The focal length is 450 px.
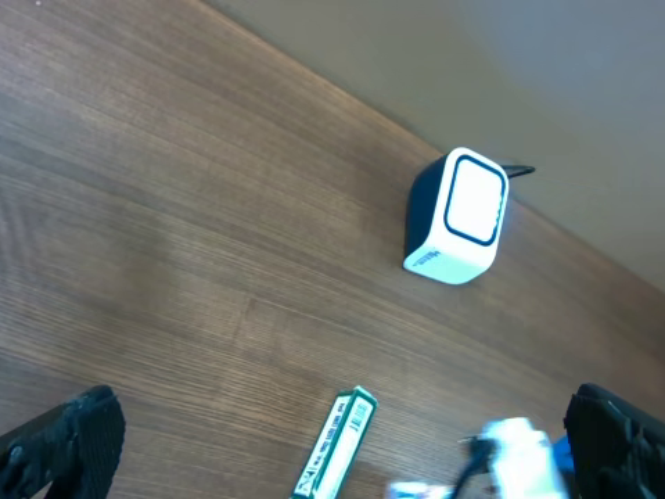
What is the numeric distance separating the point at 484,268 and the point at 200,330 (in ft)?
0.936

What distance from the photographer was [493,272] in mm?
552

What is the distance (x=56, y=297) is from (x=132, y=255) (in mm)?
59

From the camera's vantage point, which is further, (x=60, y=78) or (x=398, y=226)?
(x=398, y=226)

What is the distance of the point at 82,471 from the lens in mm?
84

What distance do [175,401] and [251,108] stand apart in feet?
0.932

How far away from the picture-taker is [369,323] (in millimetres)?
437

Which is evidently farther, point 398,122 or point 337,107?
point 398,122

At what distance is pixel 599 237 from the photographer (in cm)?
66.4

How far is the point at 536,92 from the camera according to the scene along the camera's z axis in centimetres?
48.4

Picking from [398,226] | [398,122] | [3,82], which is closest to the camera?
[3,82]

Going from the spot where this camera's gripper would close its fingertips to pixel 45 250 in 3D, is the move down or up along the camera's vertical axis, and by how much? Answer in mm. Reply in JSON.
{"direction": "up", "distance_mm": 33}

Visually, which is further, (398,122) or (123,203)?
(398,122)

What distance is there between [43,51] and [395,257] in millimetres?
366

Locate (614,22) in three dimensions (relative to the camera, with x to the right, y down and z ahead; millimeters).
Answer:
(263, -211, 406)

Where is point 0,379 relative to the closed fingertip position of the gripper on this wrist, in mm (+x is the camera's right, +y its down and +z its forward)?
(-212, 48, 194)

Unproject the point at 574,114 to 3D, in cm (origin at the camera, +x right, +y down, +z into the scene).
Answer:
(27.4, -15.3, 49.7)

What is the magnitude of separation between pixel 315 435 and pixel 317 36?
0.401m

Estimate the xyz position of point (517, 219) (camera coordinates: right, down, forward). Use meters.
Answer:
(0.256, -0.041, 0.613)

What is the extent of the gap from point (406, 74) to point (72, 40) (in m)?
0.326

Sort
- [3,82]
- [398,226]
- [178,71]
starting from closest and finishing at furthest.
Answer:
1. [3,82]
2. [178,71]
3. [398,226]

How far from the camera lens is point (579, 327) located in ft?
1.967

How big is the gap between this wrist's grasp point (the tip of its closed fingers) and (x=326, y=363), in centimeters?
31.2

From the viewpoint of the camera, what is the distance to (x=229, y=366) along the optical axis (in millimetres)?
359

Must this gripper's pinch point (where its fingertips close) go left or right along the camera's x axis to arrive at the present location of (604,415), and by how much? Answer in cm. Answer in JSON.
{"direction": "right", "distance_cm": 4.8}

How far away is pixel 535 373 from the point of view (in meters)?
0.527

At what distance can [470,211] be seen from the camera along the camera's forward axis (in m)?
0.453
